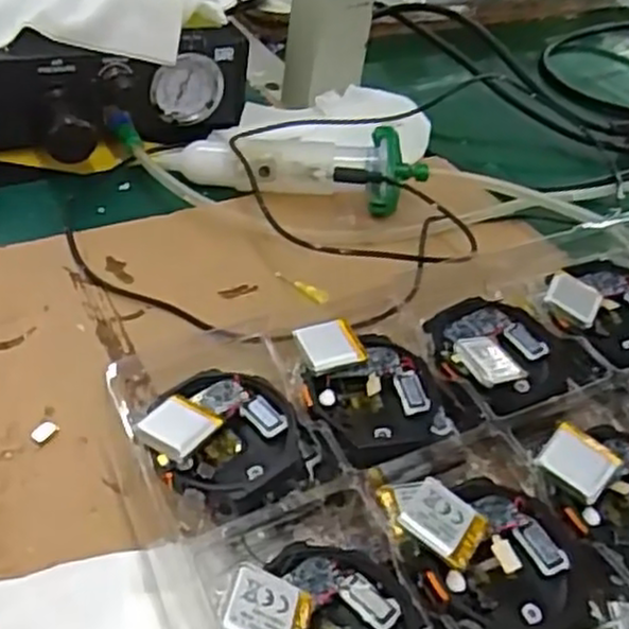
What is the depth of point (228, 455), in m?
0.251
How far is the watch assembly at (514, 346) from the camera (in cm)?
30.4
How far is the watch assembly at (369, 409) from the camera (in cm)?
28.7
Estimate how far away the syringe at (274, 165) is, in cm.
42.8
